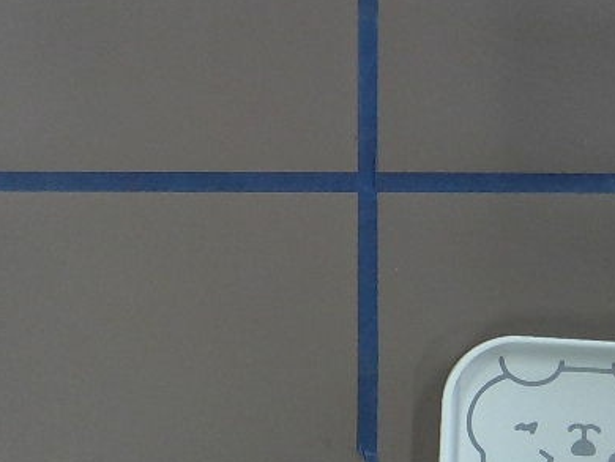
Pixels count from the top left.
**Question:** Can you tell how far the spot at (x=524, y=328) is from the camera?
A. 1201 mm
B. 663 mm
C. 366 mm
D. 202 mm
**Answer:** C.

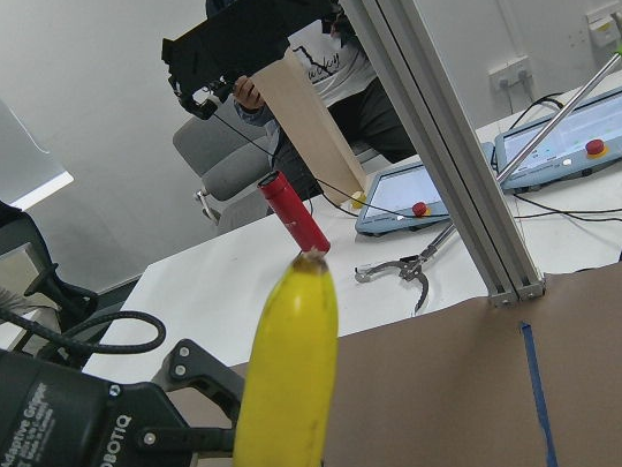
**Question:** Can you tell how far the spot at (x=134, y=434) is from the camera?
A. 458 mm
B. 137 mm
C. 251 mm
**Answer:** C.

